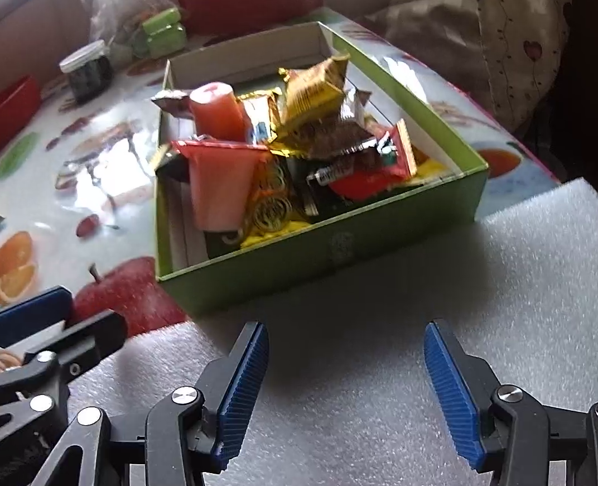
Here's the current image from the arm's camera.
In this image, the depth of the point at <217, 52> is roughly 0.276m.
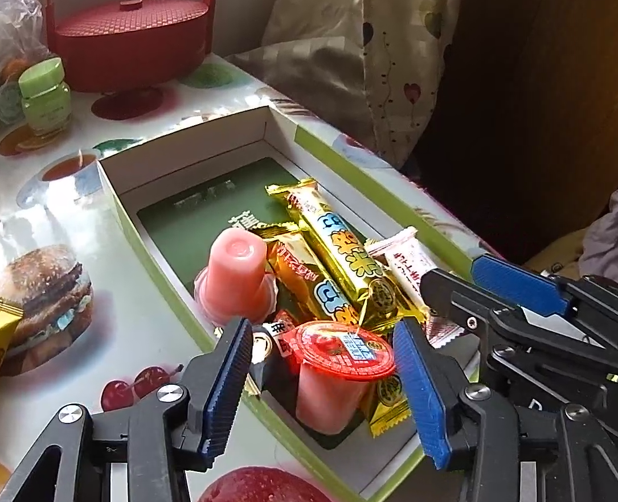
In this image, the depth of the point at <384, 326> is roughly 0.167m.
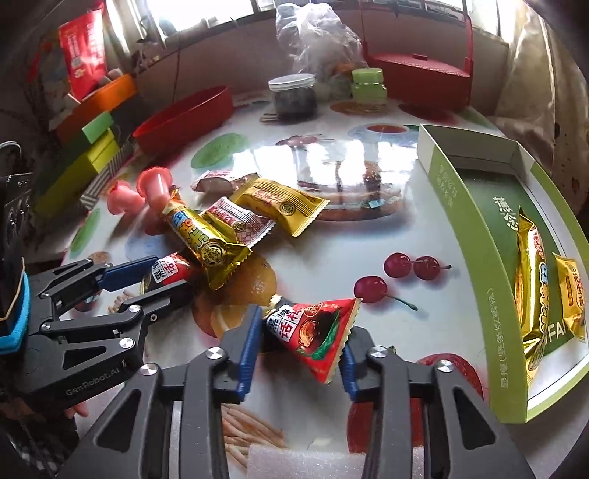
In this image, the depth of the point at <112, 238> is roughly 0.221m.
